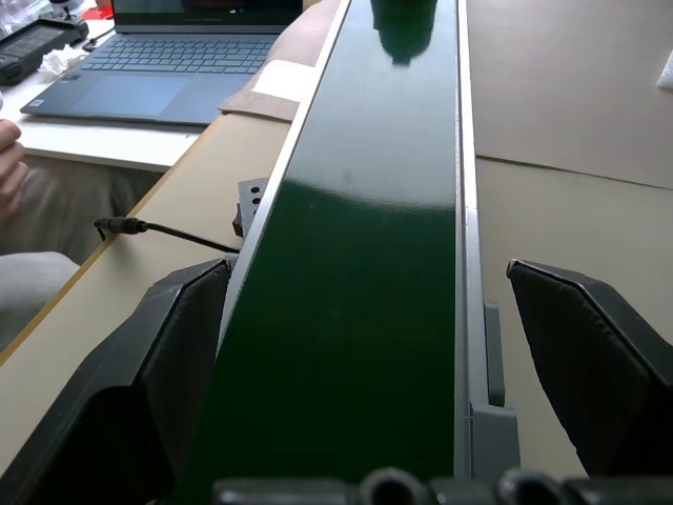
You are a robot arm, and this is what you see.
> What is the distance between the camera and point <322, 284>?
0.154 m, roughly.
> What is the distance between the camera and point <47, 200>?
0.460 m, roughly.
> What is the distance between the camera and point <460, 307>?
0.144 m, roughly.
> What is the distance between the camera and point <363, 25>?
0.266 m, roughly.
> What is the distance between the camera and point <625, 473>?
0.064 m, roughly.
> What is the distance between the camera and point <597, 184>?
0.271 m, roughly.
